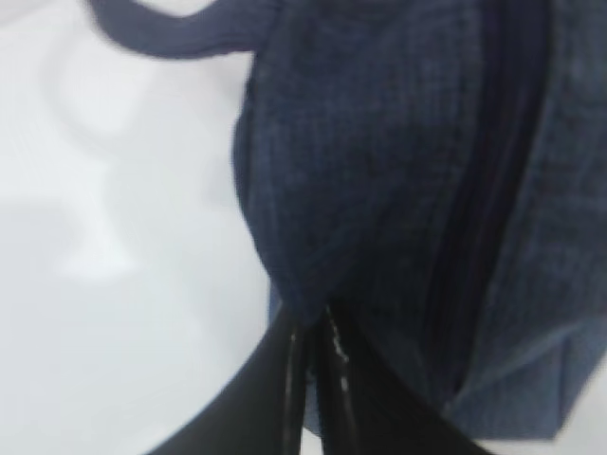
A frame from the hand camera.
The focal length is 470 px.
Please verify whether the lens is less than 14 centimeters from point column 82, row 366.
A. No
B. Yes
A
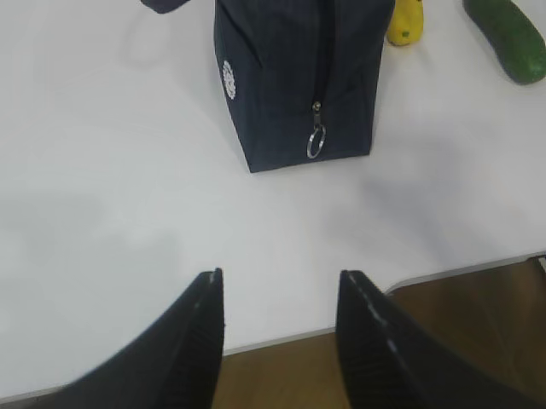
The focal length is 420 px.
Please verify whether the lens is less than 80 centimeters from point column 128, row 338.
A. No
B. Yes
B
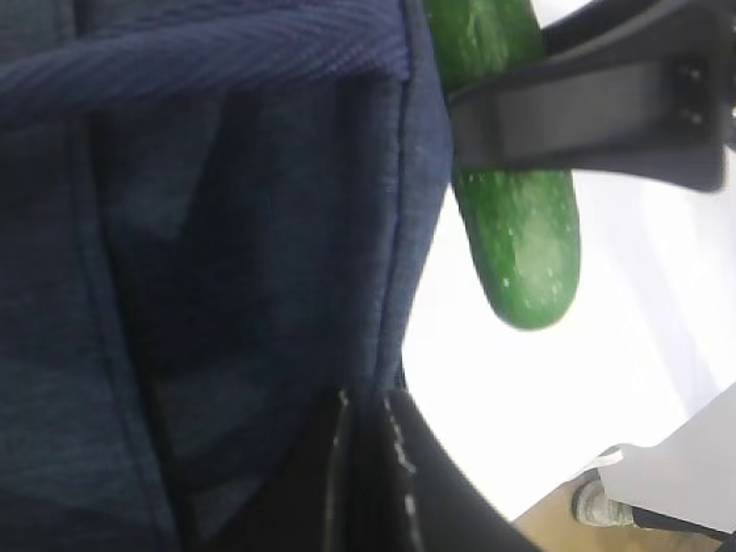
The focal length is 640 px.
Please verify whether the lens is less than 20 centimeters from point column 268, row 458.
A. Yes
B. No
A
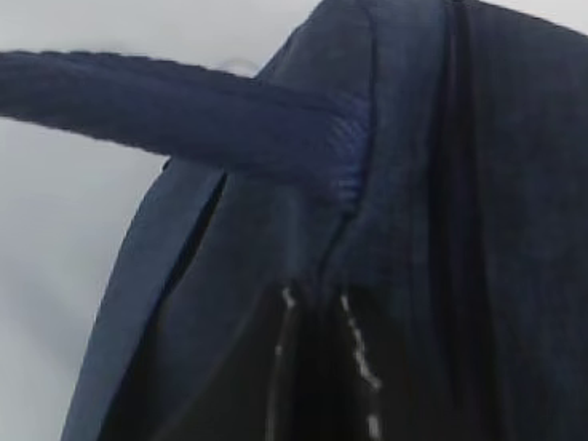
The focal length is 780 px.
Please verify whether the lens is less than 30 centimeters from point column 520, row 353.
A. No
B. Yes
B
